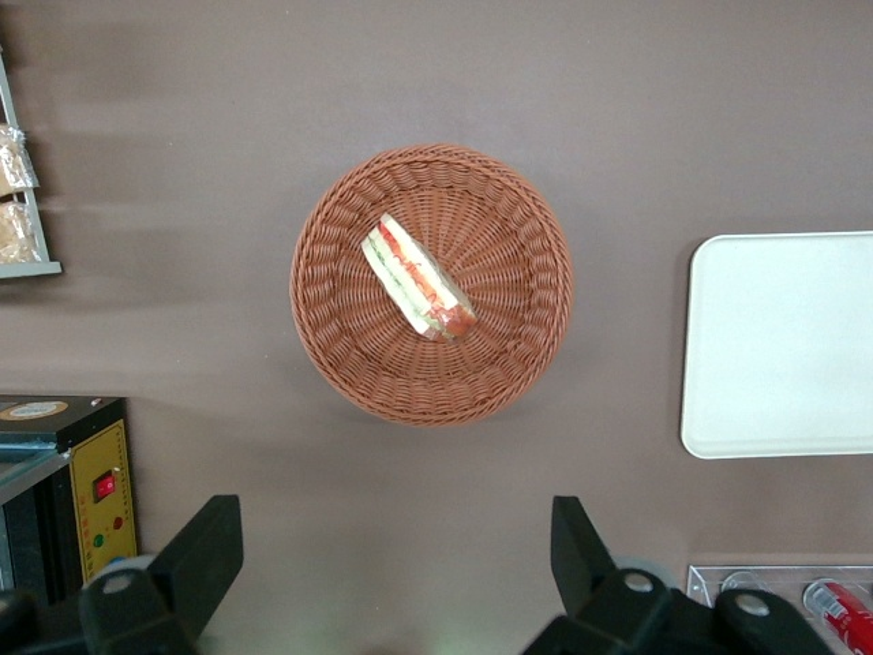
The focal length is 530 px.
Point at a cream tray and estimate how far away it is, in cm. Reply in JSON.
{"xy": [785, 343], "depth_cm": 61.6}
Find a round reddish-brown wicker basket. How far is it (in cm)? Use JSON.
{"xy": [329, 329], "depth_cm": 58.2}
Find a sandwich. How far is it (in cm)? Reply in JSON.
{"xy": [416, 280], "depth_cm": 49.9}
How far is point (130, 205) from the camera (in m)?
0.58
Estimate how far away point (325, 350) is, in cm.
57.1
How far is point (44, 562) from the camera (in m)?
0.50
